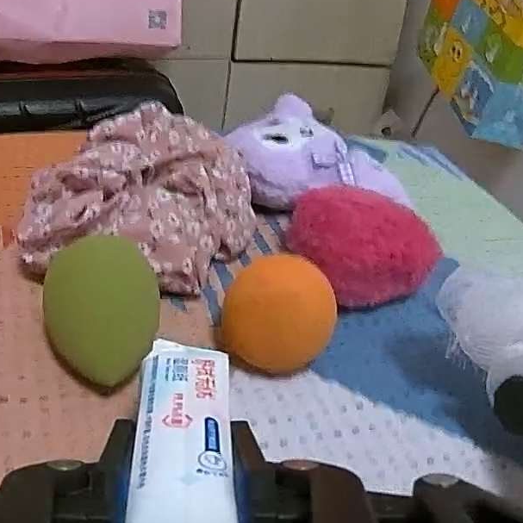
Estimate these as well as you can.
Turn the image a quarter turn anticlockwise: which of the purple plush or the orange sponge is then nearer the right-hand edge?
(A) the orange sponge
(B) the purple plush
A
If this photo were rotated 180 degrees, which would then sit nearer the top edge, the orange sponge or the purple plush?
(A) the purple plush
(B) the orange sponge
B
